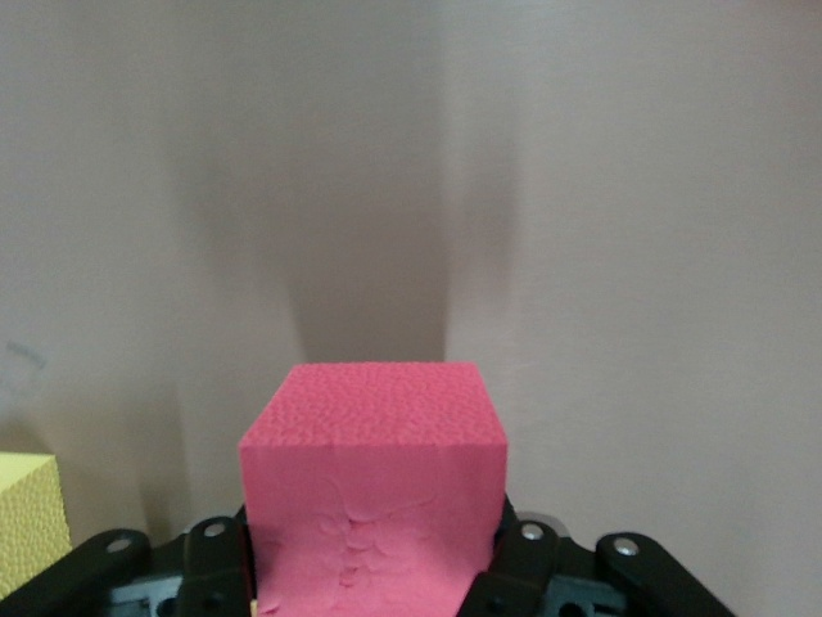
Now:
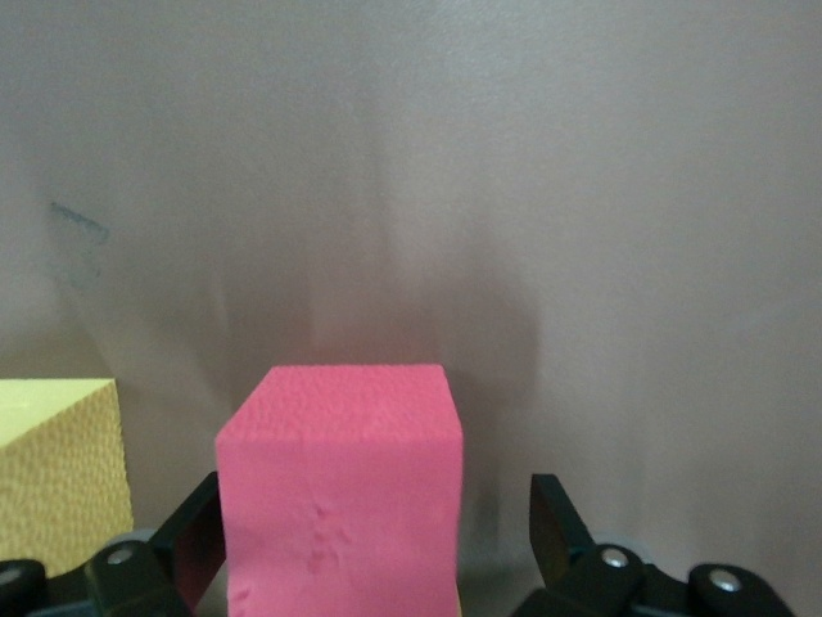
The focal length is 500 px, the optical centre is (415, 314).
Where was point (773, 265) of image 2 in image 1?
[517, 403]
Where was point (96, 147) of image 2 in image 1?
[33, 309]
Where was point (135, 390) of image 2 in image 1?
[68, 464]
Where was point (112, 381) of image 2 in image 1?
[52, 457]
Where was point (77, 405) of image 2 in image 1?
[20, 481]
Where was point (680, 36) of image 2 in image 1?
[430, 241]
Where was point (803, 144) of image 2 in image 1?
[533, 318]
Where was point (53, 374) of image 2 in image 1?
[14, 452]
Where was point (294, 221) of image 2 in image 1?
[165, 361]
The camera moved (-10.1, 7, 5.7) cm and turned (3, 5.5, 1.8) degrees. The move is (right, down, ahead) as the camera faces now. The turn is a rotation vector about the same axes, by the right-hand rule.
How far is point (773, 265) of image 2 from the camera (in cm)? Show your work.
Match in image 1: (517, 403)
Lens distortion: small
With the camera's turn undone = (517, 403) rotated by (-3, -5.5, -1.8) degrees = (472, 426)
Shift in x = 472 − 773 = -301 px
Pixels from centre = 472 − 415 = 57 px
Depth = (focal length × move right − pixels from centre × move ahead) / shift = (500 × (-10.1) − 57 × 5.7) / (-301) = (-5050 − 324.9) / (-301) = -5374.9 / (-301) = 17.9 cm
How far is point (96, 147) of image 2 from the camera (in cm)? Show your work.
Match in image 1: (33, 309)
Lens distortion: small
With the camera's turn undone = (33, 309) rotated by (-3, -5.5, -1.8) degrees = (-50, 350)
Shift in y = 350 − 147 = 203 px
Pixels from centre = 350 − 314 = 36 px
Depth = (focal length × move down − pixels from centre × move ahead) / shift = (500 × 7 − 36 × 5.7) / 203 = (3500 − 205.2) / 203 = 3294.8 / 203 = 16.2 cm
